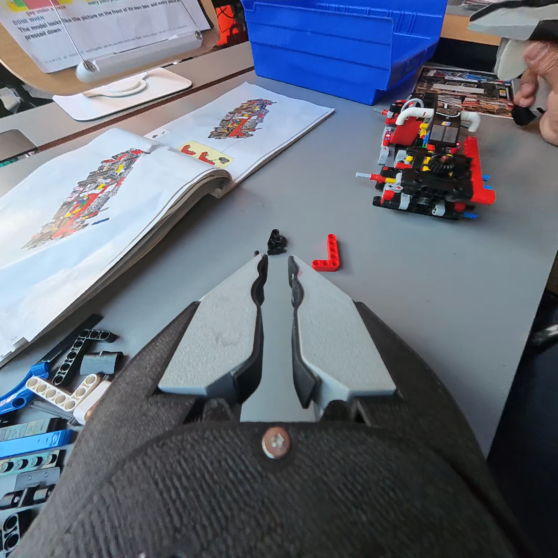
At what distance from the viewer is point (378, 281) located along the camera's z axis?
0.20 metres

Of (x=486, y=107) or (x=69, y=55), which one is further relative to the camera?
(x=486, y=107)

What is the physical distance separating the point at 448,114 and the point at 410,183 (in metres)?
0.09

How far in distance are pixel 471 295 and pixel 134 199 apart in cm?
31.2

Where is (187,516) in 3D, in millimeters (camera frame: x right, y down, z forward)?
(-16, 41, 40)

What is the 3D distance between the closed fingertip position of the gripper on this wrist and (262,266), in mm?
33

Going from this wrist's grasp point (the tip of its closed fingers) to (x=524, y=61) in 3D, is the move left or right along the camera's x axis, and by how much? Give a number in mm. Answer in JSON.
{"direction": "right", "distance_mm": 279}

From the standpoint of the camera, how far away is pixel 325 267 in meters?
0.20

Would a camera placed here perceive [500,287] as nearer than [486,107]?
Yes

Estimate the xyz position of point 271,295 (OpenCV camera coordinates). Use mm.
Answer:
(-6, 14, 198)

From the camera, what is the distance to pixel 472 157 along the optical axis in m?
0.22

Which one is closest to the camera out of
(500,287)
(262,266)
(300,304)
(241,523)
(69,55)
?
(241,523)

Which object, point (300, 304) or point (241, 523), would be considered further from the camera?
point (300, 304)

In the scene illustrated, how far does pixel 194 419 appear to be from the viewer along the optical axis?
0.06 m

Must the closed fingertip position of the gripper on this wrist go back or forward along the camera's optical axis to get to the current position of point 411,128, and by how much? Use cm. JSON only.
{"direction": "forward", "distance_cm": 11.4}

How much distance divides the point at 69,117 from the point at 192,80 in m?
0.24

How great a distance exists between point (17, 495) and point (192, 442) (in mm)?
168

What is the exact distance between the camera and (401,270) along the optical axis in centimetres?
20.8

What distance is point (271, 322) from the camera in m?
0.18

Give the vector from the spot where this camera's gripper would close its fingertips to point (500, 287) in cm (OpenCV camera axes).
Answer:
(18.5, 2.2, 4.4)

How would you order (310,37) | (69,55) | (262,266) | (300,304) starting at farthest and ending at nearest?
1. (310,37)
2. (69,55)
3. (262,266)
4. (300,304)

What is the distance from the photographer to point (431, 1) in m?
0.40

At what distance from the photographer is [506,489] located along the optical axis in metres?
0.14

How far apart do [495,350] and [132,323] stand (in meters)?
0.27

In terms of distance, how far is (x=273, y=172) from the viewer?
0.30 meters

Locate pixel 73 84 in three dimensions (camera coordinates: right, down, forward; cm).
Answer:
(-27.4, -25.9, 31.2)

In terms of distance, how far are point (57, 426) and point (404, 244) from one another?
0.30m
